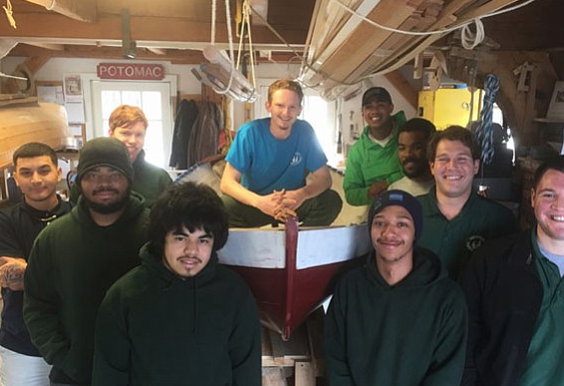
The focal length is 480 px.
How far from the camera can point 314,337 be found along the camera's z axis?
1.71 metres

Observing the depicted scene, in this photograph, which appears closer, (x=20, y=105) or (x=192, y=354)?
(x=192, y=354)

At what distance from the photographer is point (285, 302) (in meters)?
1.54

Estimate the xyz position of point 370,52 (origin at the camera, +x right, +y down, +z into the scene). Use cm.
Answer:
(30, -48, 164)

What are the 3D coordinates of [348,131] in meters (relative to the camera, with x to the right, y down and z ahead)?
(0.85, -0.79, 6.21)

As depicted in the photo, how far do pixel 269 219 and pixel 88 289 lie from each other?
0.97 metres

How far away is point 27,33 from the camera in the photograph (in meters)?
2.50

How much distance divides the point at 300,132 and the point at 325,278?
735mm

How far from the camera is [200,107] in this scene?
6016 mm

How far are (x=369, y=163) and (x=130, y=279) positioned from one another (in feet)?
4.35

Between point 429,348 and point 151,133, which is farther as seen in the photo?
point 151,133

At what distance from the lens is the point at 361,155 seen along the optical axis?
2283 millimetres

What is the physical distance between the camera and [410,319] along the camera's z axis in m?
1.29

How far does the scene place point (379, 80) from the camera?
591 cm

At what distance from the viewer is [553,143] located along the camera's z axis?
266 centimetres

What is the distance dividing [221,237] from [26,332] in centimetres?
84

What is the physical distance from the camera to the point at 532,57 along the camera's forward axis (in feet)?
8.41

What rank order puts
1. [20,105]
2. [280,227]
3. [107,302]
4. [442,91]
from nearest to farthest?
1. [107,302]
2. [280,227]
3. [20,105]
4. [442,91]

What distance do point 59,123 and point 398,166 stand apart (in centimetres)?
256

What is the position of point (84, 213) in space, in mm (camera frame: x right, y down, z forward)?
(-562, 60, 1387)

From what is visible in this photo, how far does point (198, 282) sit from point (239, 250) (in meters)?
0.32

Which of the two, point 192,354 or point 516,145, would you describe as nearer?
point 192,354

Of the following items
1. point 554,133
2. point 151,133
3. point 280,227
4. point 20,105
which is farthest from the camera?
point 151,133
